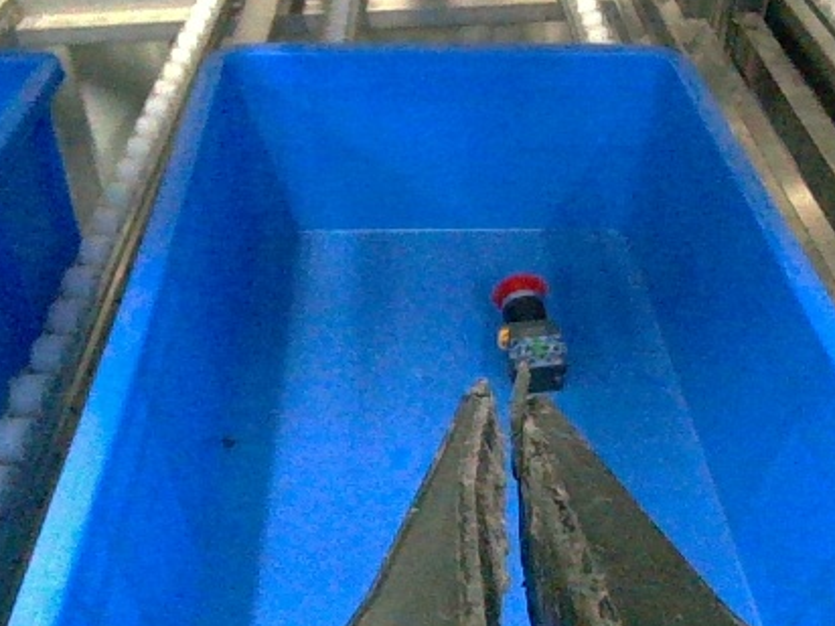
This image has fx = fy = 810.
### How far sideways must you move the gripper to be aligned with the deep blue plastic box at (783,464) in m?
right 0.163 m

### How far does the hand need to go straight ahead to be even with the deep blue plastic box at (783,464) in m?
around 0.215 m

### up or down in the picture so the gripper points at the deep blue plastic box at (783,464)
down

